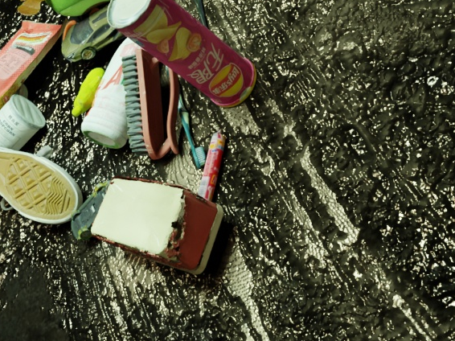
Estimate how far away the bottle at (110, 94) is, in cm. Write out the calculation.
Edge pixels: (126, 38), (112, 149)
Physical size across the view: about 16.0 cm
Size in pixels = sqrt((126 - 112)^2 + (149 - 38)^2) = 112 px
Focal length: about 740 px
Distance = focal length * physical size / size in pixels = 740 * 16.0 / 112 = 105.7 cm
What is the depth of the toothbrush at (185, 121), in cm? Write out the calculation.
Edge pixels: (174, 85), (202, 167)
Physical size across the view: about 11.5 cm
Size in pixels = sqrt((202 - 174)^2 + (167 - 85)^2) = 87 px
Distance = focal length * physical size / size in pixels = 740 * 11.5 / 87 = 97.8 cm
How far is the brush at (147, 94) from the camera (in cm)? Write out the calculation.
Edge pixels: (148, 52), (153, 159)
Physical size across the view: about 14.3 cm
Size in pixels = sqrt((153 - 148)^2 + (159 - 52)^2) = 107 px
Distance = focal length * physical size / size in pixels = 740 * 14.3 / 107 = 98.9 cm
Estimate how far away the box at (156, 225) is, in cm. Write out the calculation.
Edge pixels: (102, 199), (215, 241)
Physical size across the view: about 14.3 cm
Size in pixels = sqrt((215 - 102)^2 + (241 - 199)^2) = 121 px
Distance = focal length * physical size / size in pixels = 740 * 14.3 / 121 = 87.5 cm
